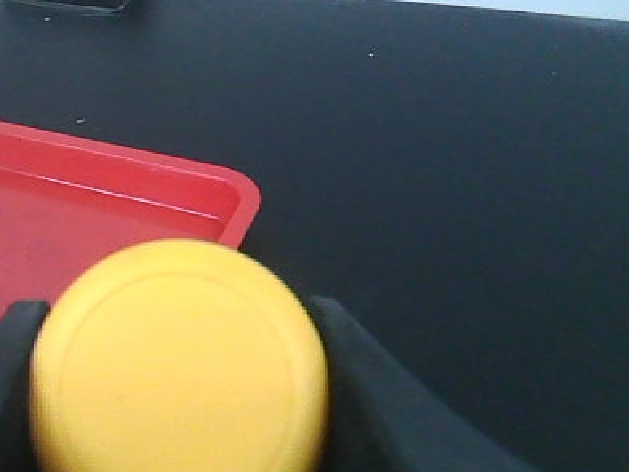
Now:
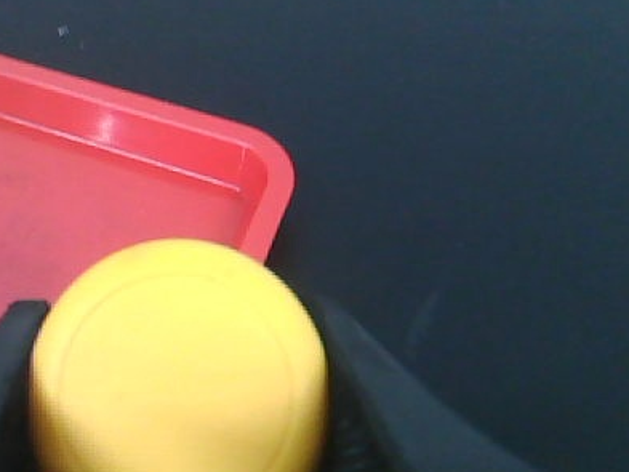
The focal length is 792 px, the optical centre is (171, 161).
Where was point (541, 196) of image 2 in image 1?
[462, 221]
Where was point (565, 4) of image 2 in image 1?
[482, 96]
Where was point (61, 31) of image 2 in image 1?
[79, 121]
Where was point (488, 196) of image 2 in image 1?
[419, 222]
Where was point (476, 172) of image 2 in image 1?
[409, 206]
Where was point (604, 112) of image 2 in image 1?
[512, 166]
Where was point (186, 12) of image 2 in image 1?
[179, 106]
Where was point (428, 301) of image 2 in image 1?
[369, 292]
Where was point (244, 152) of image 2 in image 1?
[221, 186]
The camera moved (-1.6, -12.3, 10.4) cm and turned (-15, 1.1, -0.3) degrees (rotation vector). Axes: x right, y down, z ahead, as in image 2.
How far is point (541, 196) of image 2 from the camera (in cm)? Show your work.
In image 1: (462, 221)
Lens distortion: small
Without the rotation = (462, 221) rotated by (15, -1.1, 0.3) degrees = (449, 14)
Parallax in y = 14 − 196 = -182 px
Pixels from centre = 14 − 161 = -147 px
Depth = (focal length × move down − pixels from centre × move ahead) / parallax = (792 × (-12.3) − (-147) × 10.4) / (-182) = (-9741.6 − (-1528.8)) / (-182) = -8212.8 / (-182) = 45.1 cm
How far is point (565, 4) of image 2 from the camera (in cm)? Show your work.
In image 1: (482, 96)
Lens distortion: small
Without the rotation = (482, 96) rotated by (15, -1.1, 0.3) degrees = (483, -119)
Parallax in y = -119 − 4 = -123 px
Pixels from centre = -119 − 161 = -280 px
Depth = (focal length × move down − pixels from centre × move ahead) / parallax = (792 × (-12.3) − (-280) × 10.4) / (-123) = (-9741.6 − (-2912)) / (-123) = -6829.6 / (-123) = 55.5 cm
